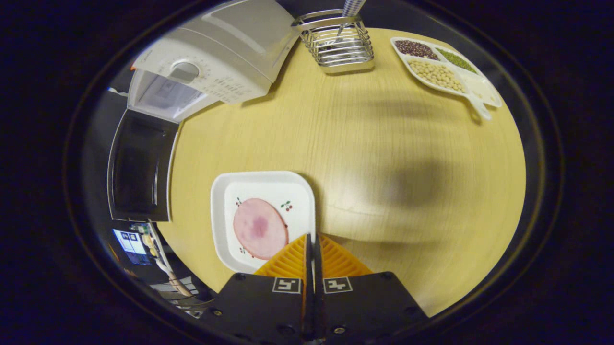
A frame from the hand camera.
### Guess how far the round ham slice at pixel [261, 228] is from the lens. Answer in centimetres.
16.0

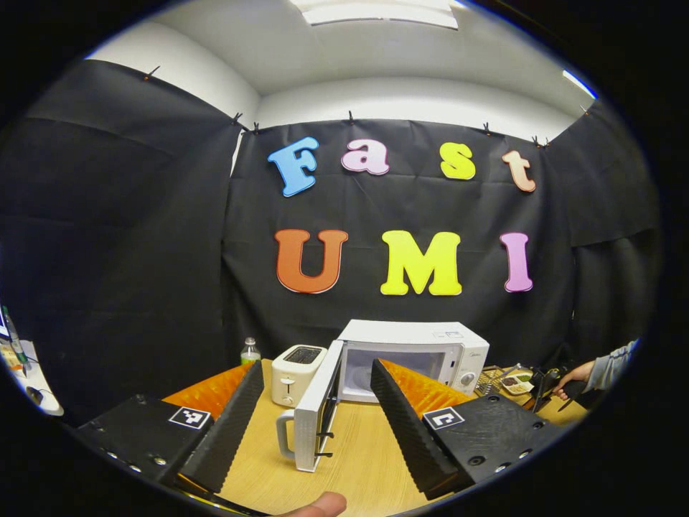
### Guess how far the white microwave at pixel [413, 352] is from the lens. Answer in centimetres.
51.7

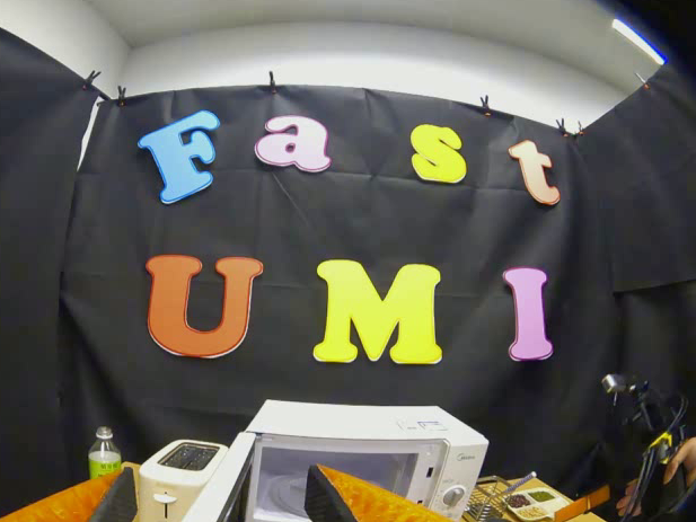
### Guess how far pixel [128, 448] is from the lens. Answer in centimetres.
70.4

